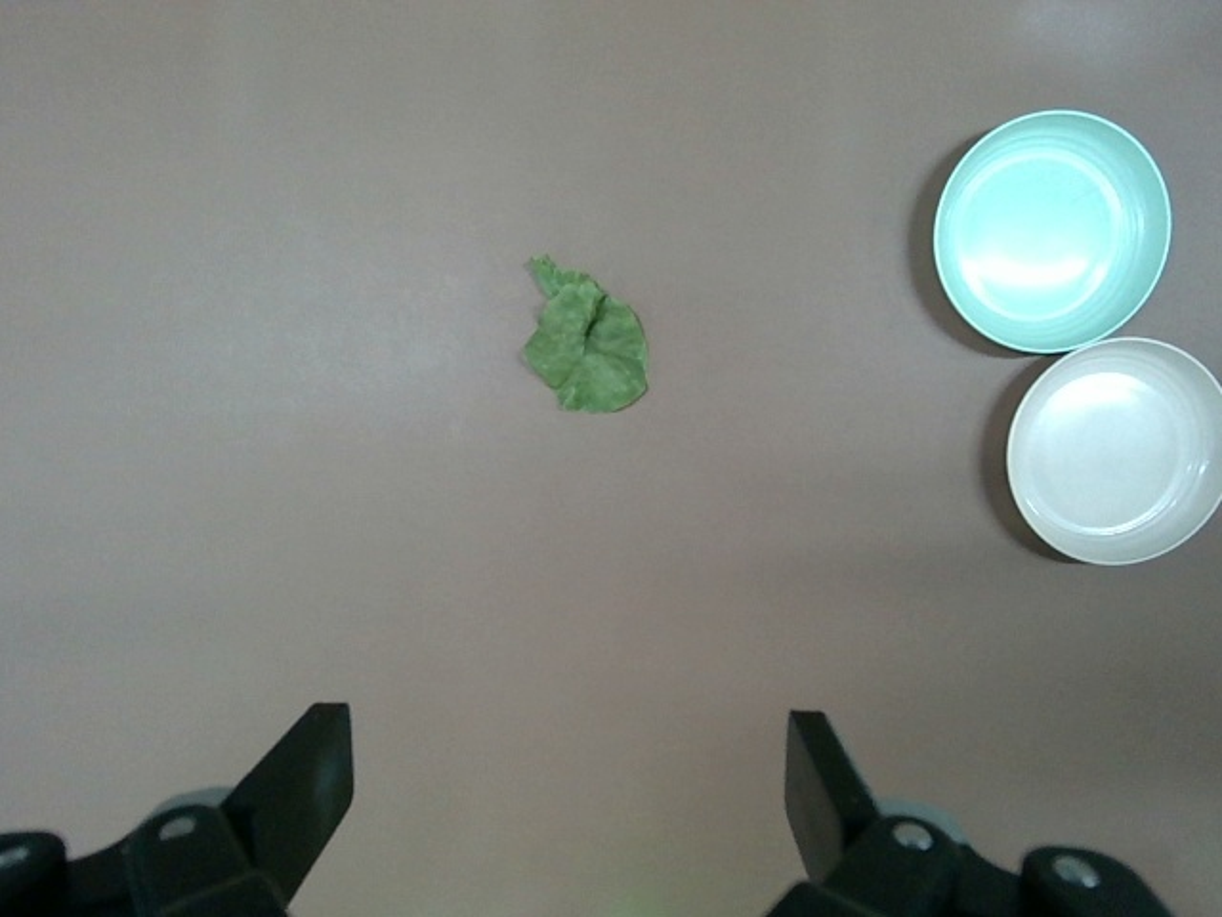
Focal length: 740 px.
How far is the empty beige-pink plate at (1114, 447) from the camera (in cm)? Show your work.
True span ≈ 19.7 cm
Edges: (1114, 339), (1114, 564)
Span in the image = 564 - 339 = 225 px
Depth = focal length · true span / span in the image = 740 · 19.7 / 225 = 64.8 cm
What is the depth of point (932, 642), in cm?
67.9
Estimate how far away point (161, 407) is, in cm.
66.1
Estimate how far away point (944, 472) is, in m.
0.663
